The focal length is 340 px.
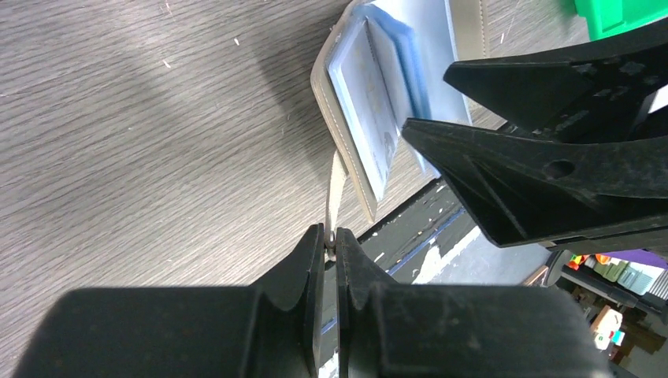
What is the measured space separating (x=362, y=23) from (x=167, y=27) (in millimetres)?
89

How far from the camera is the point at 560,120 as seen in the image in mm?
178

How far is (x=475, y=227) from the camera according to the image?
416 millimetres

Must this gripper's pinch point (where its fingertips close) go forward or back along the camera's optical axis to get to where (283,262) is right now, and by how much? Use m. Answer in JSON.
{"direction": "back", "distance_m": 0.050}

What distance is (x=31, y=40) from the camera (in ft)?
0.40

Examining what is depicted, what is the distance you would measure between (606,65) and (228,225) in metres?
0.20

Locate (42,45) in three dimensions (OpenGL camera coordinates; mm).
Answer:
(-106, 53, -123)

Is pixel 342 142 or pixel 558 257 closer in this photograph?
pixel 342 142

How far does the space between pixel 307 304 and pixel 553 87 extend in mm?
163

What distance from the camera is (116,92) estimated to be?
14.2 centimetres

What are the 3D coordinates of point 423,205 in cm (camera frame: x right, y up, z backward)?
(8.6, -1.5, -33.0)

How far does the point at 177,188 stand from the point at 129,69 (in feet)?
0.20

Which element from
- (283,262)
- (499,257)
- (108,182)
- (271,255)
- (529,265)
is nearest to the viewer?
(283,262)

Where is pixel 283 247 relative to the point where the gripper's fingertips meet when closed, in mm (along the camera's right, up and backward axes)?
(-32, -22, -87)

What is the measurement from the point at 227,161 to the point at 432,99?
0.12 m

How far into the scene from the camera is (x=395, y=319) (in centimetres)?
3.4

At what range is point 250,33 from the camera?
0.547 feet

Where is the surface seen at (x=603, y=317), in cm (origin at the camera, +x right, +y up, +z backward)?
(199.6, -94.9, -250.0)

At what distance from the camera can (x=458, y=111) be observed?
218 mm

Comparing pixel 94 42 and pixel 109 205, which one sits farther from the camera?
pixel 109 205

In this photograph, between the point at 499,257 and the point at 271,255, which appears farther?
the point at 499,257

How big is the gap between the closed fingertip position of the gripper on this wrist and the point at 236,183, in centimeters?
7.2

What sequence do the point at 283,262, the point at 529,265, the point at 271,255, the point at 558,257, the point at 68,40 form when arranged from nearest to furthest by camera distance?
the point at 283,262 → the point at 68,40 → the point at 271,255 → the point at 529,265 → the point at 558,257

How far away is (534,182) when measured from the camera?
0.15 m

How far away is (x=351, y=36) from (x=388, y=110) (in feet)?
0.16

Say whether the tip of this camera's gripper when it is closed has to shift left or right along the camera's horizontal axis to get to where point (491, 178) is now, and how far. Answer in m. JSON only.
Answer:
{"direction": "right", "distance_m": 0.076}

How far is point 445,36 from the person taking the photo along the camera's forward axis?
0.603 ft
